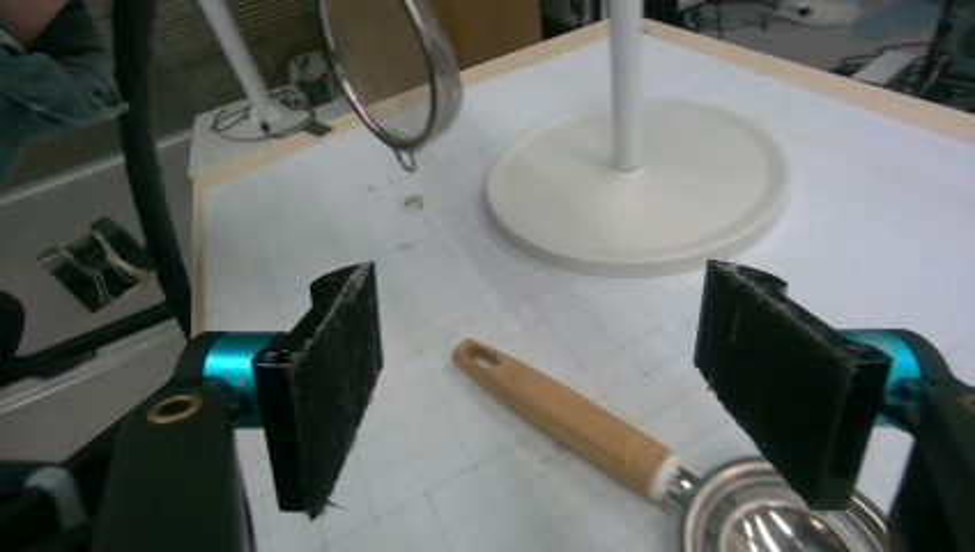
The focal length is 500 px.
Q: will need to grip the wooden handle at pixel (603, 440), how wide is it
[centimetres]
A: 2.1 centimetres
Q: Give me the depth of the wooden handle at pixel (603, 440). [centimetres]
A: 20.4 centimetres
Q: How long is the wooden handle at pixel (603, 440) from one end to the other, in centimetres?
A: 11.7 centimetres
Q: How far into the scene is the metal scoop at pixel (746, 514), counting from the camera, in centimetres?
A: 18.1 centimetres
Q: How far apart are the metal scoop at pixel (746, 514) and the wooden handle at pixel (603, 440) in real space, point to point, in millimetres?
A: 56 millimetres
